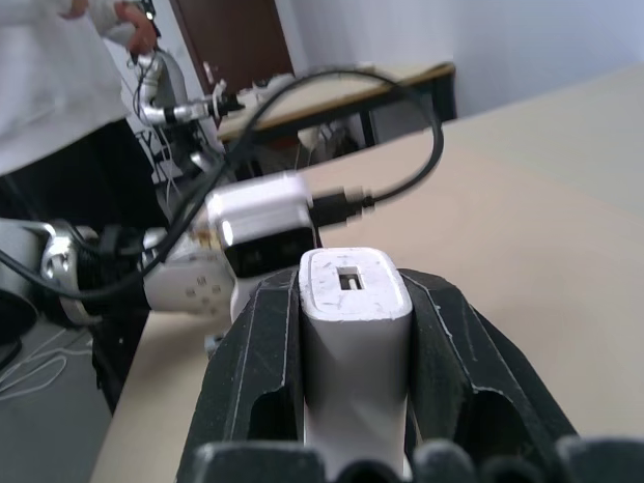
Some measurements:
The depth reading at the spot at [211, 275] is 10.9 inches.
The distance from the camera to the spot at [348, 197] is 8.2 inches.
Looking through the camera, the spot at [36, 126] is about 30.3 inches away.
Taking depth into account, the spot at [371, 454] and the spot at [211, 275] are 8.2 inches apart.
